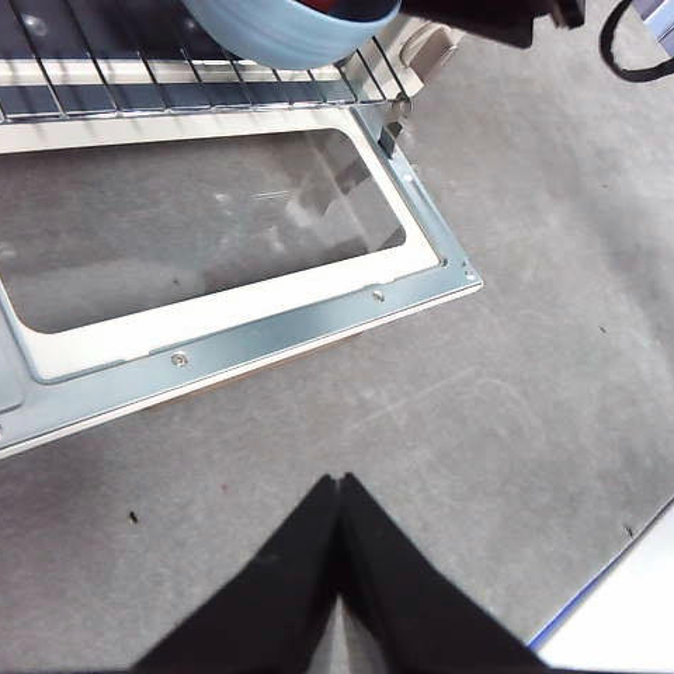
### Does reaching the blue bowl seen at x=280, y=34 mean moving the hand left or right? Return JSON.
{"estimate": "left"}

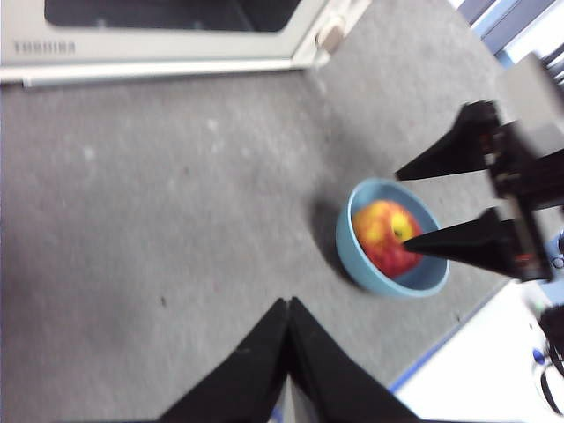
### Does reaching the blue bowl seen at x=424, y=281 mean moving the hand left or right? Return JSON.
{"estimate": "right"}

